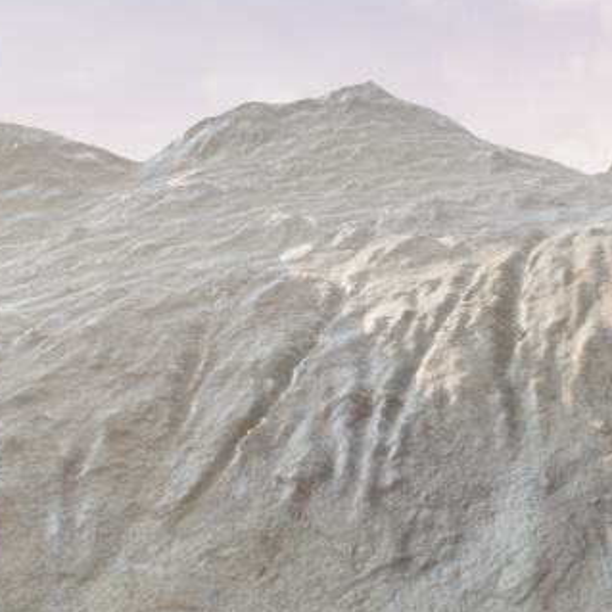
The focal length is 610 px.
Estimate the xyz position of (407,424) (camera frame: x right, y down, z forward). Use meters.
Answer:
(4.11, 4.73, 24.55)

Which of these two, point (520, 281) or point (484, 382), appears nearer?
point (484, 382)

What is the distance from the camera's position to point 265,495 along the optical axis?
23151 mm

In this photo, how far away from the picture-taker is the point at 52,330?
4019 centimetres

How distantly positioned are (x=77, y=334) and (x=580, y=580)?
101ft

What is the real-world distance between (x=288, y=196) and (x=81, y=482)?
54.2 metres

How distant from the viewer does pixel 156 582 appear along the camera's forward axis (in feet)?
66.8

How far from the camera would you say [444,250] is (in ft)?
147

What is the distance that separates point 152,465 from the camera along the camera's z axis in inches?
1047

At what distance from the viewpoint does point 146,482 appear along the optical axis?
2560 centimetres

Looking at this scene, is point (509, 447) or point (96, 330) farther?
point (96, 330)

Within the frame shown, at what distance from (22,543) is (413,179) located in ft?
211

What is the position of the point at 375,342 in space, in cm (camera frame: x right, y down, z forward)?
(368, 188, 3213)

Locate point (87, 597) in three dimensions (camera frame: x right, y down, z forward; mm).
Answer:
(-6924, 9279, 20422)

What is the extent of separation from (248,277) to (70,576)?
27974mm

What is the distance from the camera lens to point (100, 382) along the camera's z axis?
33447mm

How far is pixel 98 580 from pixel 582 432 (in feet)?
57.8

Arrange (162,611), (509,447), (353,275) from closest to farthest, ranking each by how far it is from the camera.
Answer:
(162,611) < (509,447) < (353,275)

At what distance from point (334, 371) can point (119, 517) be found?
11430mm

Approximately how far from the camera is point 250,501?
23.2 m

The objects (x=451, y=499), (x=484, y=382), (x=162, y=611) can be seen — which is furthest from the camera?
(x=484, y=382)

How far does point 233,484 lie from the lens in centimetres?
2402
